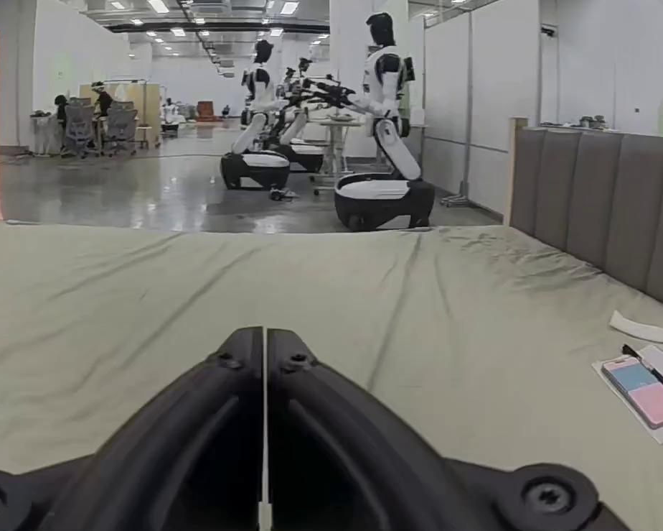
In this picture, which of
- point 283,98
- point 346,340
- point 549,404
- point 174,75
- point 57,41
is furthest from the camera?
point 174,75

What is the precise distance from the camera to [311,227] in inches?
120.22

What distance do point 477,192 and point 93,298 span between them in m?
3.464

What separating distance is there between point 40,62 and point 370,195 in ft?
22.342

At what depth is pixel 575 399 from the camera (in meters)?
0.533

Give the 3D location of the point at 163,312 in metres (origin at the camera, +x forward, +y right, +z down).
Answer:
(0.726, -0.307, 0.098)

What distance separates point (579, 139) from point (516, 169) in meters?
0.338

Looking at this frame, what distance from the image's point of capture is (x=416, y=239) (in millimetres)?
1263

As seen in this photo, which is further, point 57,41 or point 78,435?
point 57,41

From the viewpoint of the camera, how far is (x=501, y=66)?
114.71 inches

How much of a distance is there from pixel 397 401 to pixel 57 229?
111.5 cm

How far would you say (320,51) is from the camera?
792.8 cm

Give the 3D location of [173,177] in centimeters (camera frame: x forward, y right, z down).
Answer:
(480.4, -199.5, -106.4)

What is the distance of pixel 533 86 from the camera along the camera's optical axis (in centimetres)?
257.1

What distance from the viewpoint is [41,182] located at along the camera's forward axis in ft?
13.582

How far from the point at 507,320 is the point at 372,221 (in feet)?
7.122

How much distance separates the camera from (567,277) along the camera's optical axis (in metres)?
0.943

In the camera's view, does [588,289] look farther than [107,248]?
No

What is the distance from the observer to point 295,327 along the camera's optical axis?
729mm

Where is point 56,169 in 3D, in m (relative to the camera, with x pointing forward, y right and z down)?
(4.834, -3.931, -1.203)

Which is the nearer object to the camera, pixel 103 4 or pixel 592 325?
pixel 592 325

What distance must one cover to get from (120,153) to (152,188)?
2988mm

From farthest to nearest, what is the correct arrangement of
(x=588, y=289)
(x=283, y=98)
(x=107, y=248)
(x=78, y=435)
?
(x=283, y=98)
(x=107, y=248)
(x=588, y=289)
(x=78, y=435)
